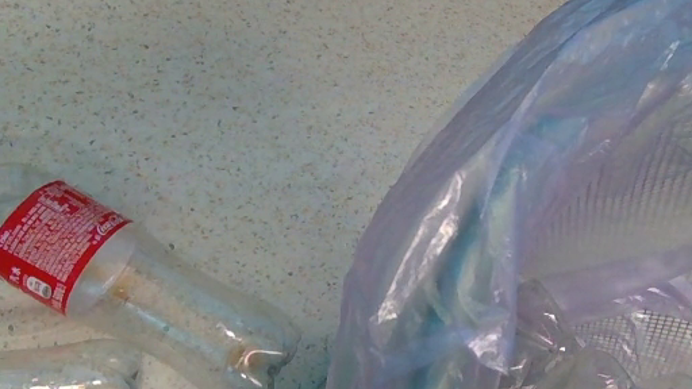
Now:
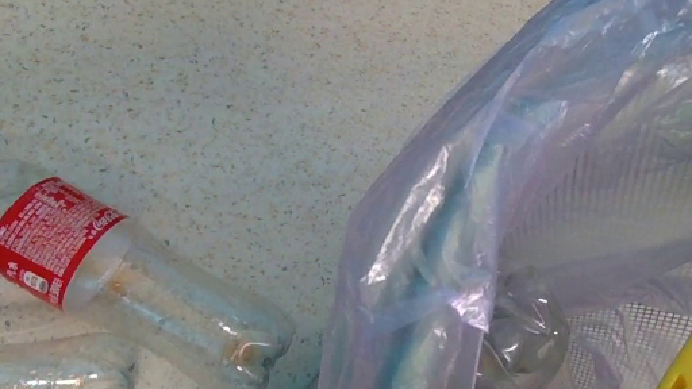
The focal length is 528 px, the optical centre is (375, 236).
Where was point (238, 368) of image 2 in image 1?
[242, 375]
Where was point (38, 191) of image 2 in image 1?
[42, 195]
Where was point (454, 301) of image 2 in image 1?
[471, 342]
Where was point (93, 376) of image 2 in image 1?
[96, 382]
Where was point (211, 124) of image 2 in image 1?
[217, 127]
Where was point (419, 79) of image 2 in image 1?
[427, 80]
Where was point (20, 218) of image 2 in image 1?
[24, 222]
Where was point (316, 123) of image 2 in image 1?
[323, 125]
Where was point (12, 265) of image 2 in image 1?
[15, 270]
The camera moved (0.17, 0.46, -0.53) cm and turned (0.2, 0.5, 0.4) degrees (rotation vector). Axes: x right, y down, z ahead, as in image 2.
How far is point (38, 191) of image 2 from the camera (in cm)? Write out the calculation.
Match in image 1: (42, 195)
Lens distortion: small
Without the rotation = (42, 195) rotated by (-0.2, -0.5, -0.4) degrees = (35, 199)
Parallax in y = 199 - 191 = 8 px, too small to triangulate
Estimated depth ≈ 27.6 cm
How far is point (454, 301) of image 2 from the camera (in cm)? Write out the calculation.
Match in image 1: (471, 342)
Lens distortion: small
Without the rotation = (471, 342) rotated by (-0.2, -0.5, -0.4) degrees = (467, 343)
Parallax in y = 343 - 301 = 42 px
Pixels from centre = 343 - 236 = 107 px
Depth = (focal length · move down - pixels from centre · move ahead) / parallax = (528 · 0.46 - 107 · (-0.53)) / 42 = (242.88 - (-56.71)) / 42 = 299.59 / 42 = 7.1 cm
